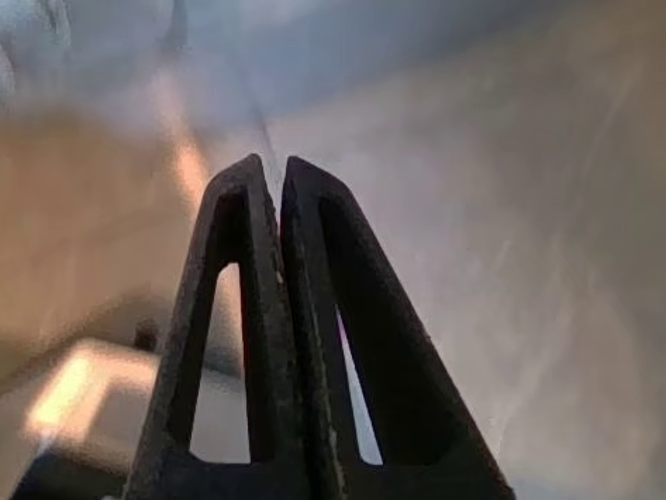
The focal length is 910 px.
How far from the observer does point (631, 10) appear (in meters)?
1.11

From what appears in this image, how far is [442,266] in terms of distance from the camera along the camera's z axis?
110.6 centimetres

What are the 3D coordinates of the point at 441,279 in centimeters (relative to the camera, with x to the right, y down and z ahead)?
(12.0, 3.3, 110.5)

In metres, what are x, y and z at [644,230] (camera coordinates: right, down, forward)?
(0.346, -0.024, 1.103)

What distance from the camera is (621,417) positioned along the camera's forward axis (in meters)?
1.09

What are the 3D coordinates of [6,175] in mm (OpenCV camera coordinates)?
(-420, -95, 1118)

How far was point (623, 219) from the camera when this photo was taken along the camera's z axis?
43.47 inches

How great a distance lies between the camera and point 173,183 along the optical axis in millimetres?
1112

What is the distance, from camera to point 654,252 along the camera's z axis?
1.10 metres

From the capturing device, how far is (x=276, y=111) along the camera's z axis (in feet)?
3.58

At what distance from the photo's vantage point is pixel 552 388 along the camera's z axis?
109.3cm

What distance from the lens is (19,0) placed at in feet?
1.76
